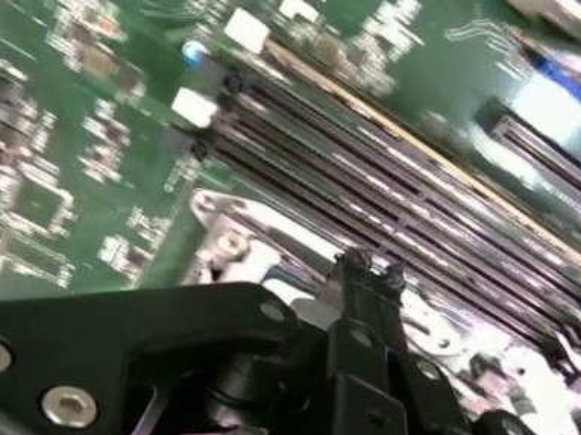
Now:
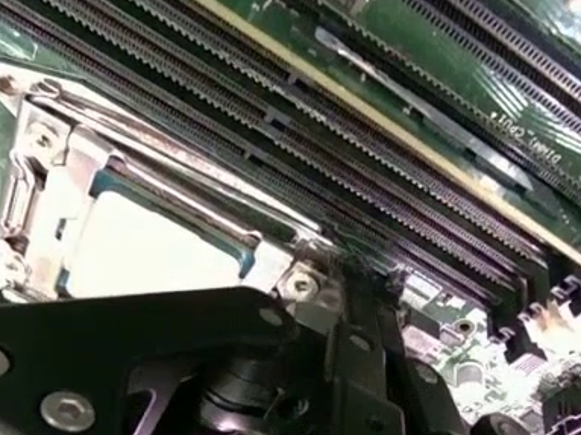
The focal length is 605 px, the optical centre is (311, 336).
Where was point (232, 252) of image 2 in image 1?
hidden
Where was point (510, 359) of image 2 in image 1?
[568, 384]
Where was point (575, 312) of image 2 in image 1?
out of view
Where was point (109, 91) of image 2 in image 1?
[284, 208]
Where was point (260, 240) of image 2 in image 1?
hidden
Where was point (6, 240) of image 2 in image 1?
hidden
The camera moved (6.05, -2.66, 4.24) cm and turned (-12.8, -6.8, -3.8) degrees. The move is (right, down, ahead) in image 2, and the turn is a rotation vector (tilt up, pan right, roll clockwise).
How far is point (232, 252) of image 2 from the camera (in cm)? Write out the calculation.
Same point in image 1: hidden, so can't triangulate
Estimated depth ~ 15.0 cm
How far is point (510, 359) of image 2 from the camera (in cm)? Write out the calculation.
Same point in image 1: (568, 384)
Lens distortion: small
With the camera's turn undone = (568, 384) rotated by (12.8, 6.8, 3.8) degrees = (660, 268)
Disparity in x = 660 - 510 = 150 px
Pixels from centre = 660 - 311 = 349 px
Depth = (focal length * move right - pixels from centre * move ahead) / disparity = (605 * 6.05 - 349 * 4.24) / 150 = (3660.25 - 1479.76) / 150 = 2180.49 / 150 = 14.5 cm
